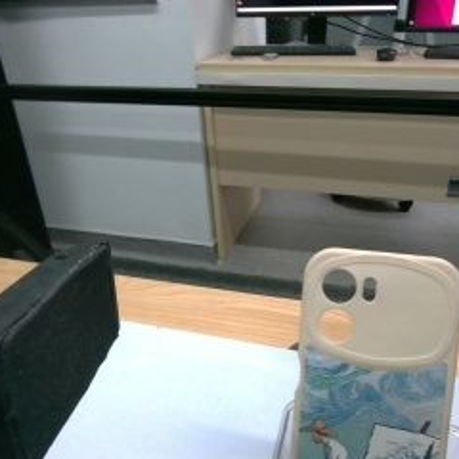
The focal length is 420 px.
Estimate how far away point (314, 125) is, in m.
1.335
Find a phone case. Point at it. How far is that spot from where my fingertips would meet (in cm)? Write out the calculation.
Where the fingertips would meet: pixel (303, 252), depth ≈ 11.2 cm
Phone case: pixel (377, 377), depth ≈ 21.6 cm
Ahead = object depth - fingertip depth = 21.6 - 11.2 = 10.4 cm
Right of the fingertips ≈ 4.7 cm
Down from the fingertips ≈ 7.1 cm
Total distance = √(ahead² + right² + down²) = √(10.4² + 4.7² + 7.1²) = 13.4 cm
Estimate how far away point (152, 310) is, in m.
0.461
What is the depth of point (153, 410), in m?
0.321
